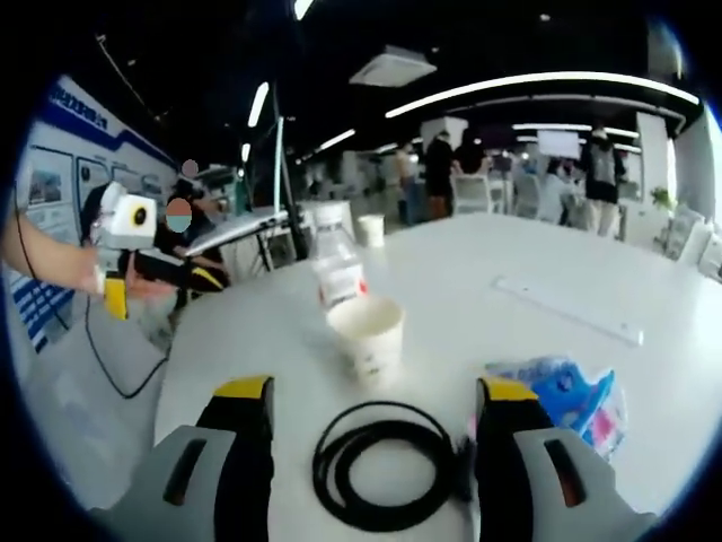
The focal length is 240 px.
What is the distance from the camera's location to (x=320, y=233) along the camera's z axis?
247mm

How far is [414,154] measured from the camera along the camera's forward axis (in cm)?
368.8

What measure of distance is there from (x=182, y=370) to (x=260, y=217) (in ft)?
1.323

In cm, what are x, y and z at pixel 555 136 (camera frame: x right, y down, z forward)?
(231.4, -177.7, 196.6)

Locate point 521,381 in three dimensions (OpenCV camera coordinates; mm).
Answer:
(145, 102, 184)

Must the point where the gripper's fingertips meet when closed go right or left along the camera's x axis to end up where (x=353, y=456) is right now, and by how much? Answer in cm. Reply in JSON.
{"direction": "left", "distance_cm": 2.7}

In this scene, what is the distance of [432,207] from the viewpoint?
3.333 meters

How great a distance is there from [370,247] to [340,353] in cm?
43.5

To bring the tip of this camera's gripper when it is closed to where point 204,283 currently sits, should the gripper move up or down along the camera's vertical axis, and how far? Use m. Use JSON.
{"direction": "up", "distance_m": 0.046}

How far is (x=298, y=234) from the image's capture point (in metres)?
0.725

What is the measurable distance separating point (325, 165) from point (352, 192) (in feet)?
2.615

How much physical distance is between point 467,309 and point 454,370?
4.95 inches

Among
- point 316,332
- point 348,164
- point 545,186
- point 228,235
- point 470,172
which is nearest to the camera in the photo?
point 316,332

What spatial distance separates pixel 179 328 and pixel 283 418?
0.386 metres

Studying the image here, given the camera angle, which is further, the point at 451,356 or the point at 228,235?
the point at 228,235

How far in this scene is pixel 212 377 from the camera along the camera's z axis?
25.8 centimetres

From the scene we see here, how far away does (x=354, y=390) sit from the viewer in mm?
235

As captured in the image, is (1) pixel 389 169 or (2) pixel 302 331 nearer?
(2) pixel 302 331

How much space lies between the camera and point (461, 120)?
346.4cm

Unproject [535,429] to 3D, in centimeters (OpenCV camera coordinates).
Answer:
(5.1, 4.8, 5.0)

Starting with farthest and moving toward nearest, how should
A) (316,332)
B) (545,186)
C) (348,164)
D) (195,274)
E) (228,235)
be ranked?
(348,164) > (545,186) > (228,235) > (316,332) > (195,274)

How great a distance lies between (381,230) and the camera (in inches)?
26.83

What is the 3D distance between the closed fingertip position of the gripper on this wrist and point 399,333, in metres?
0.079

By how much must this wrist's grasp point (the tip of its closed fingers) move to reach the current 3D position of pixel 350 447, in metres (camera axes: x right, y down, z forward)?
(-0.030, 0.087, 0.033)

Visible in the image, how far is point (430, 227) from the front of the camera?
82.4 centimetres

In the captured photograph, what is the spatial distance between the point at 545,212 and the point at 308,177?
415.6cm
